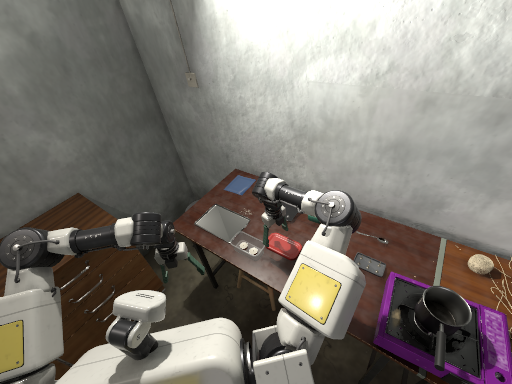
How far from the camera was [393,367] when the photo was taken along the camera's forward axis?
1.336 meters

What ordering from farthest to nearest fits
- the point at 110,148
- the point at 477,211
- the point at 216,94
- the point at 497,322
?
the point at 110,148
the point at 216,94
the point at 477,211
the point at 497,322

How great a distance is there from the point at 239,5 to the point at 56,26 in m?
0.954

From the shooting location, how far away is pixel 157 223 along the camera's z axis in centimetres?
66.2

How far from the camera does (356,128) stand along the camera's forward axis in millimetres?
1031

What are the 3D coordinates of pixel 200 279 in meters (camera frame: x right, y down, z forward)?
(-0.435, 0.686, 1.875)

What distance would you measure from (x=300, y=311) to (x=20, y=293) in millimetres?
641

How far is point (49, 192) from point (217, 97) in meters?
1.122

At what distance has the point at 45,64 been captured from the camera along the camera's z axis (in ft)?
3.969

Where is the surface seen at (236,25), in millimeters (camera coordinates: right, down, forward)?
(-87, -740, 1063)

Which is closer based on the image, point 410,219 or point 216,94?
point 410,219

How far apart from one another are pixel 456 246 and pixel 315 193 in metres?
0.815

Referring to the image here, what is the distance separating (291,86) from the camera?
1.087 metres

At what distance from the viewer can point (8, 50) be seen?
109.4 centimetres

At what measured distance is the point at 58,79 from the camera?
1.269 m

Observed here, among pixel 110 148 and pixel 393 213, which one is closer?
pixel 393 213

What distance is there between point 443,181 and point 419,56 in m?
0.490

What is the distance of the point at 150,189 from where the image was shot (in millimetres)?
1948

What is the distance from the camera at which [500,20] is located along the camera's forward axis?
0.633 meters

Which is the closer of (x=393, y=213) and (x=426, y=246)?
(x=426, y=246)

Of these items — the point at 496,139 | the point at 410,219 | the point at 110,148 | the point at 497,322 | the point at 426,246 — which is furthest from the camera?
the point at 110,148

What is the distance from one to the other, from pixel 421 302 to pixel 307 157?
0.793 metres

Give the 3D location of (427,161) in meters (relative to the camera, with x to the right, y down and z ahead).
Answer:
(0.679, -0.121, 0.947)
